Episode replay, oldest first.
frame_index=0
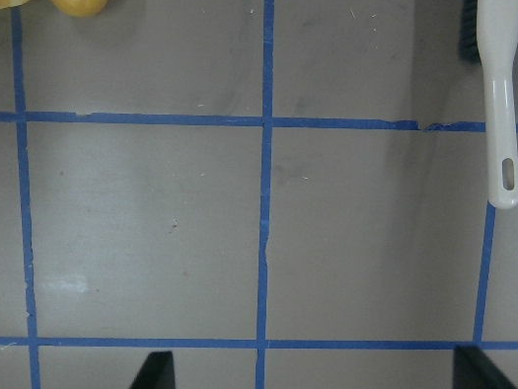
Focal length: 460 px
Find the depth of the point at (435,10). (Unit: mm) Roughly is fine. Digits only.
442
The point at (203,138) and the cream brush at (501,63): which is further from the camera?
point at (203,138)
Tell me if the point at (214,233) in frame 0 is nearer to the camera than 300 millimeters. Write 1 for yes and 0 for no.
0
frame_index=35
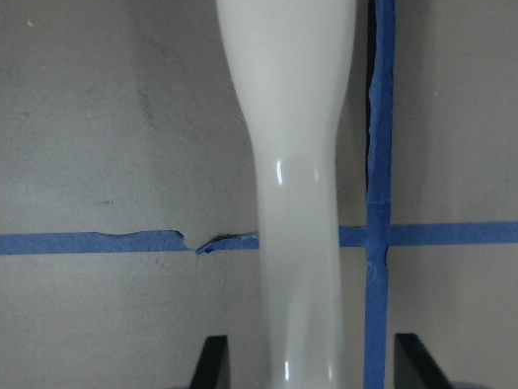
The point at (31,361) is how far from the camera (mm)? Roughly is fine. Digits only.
230
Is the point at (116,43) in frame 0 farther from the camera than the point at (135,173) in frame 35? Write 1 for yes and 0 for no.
1
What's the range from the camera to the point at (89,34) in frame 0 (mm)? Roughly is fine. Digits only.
449
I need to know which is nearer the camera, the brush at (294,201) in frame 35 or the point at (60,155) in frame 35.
brush at (294,201) in frame 35
